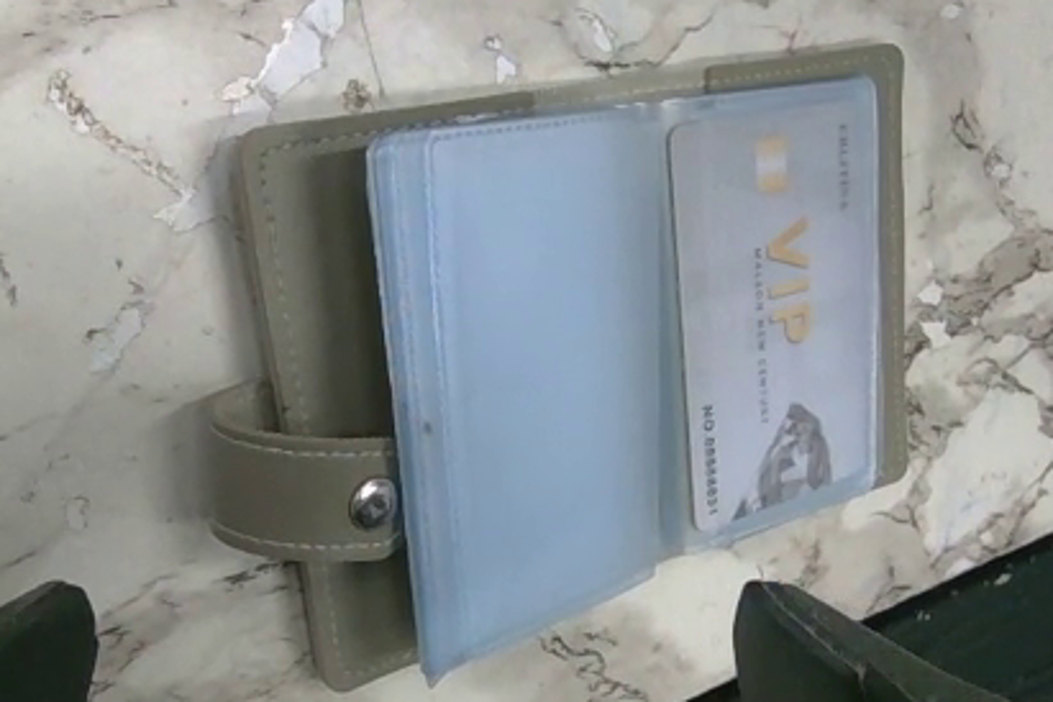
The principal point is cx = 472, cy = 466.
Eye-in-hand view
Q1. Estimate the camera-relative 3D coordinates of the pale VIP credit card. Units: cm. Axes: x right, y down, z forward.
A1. (6.3, -6.1, 22.9)

